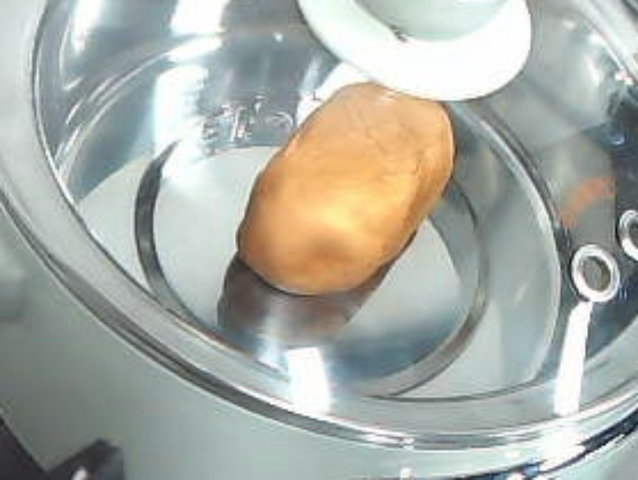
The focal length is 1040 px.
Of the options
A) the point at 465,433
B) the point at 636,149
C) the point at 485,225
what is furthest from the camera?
the point at 485,225

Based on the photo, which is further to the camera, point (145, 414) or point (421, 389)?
point (421, 389)

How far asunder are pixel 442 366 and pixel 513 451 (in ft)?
0.448

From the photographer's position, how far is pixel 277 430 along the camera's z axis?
9.89 inches

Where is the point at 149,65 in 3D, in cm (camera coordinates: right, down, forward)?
(-6.1, -6.4, 38.7)

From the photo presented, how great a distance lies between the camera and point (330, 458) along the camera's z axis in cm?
25.7

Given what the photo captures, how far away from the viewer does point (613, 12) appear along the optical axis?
1.230ft

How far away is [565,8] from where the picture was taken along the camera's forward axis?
386 mm

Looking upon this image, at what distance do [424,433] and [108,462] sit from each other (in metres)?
0.140

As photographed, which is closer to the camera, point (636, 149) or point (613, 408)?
point (613, 408)

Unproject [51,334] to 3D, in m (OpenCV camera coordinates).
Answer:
(-0.068, 0.024, 0.277)

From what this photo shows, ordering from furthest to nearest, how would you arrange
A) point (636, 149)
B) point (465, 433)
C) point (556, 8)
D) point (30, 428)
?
point (556, 8) → point (636, 149) → point (30, 428) → point (465, 433)

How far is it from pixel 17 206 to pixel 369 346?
0.559 ft

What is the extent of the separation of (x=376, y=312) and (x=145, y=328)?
16.6 centimetres

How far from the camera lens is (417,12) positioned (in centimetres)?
27.0

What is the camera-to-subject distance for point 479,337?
0.407 metres

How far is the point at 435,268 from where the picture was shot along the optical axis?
1.380 feet

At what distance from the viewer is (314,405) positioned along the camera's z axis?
24.9 cm

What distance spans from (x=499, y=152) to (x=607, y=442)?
18.0 centimetres

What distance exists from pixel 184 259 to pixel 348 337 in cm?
6.8

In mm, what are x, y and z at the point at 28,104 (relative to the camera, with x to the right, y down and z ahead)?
(-78, -37, 290)

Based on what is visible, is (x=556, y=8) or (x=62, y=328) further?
(x=556, y=8)

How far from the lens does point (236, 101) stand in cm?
42.2
